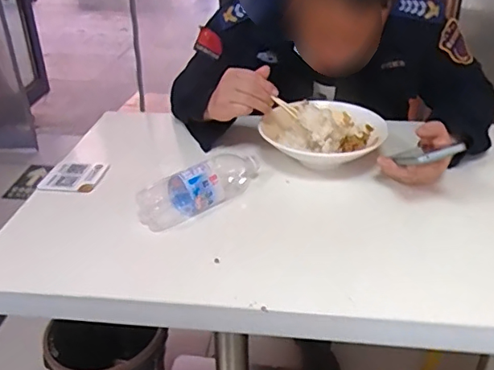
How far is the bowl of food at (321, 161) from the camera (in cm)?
93.5
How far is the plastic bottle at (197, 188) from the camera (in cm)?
82.8
